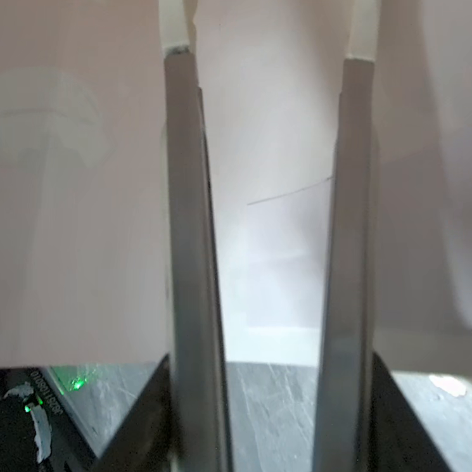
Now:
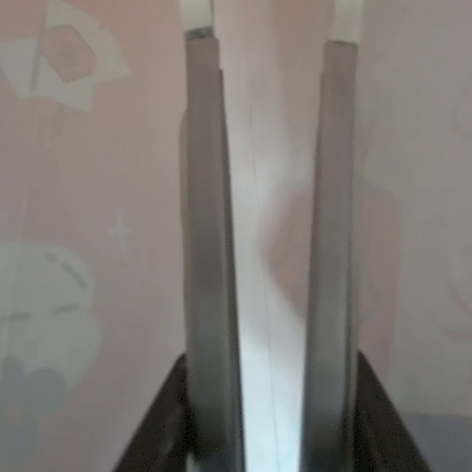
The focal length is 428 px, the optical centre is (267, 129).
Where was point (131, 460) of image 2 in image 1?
on the gripper
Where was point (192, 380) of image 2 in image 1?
on the gripper
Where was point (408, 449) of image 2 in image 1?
on the gripper
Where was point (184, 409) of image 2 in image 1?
on the gripper
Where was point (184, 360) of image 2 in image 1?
on the gripper
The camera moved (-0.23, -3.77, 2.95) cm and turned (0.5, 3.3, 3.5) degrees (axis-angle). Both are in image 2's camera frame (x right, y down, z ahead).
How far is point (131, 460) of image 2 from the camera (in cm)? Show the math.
Same point in image 1: it moves with the camera, so can't triangulate
Depth by eye ≈ 6.3 cm
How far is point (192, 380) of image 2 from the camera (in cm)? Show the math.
Same point in image 1: it moves with the camera, so can't triangulate
Depth by eye ≈ 7.8 cm
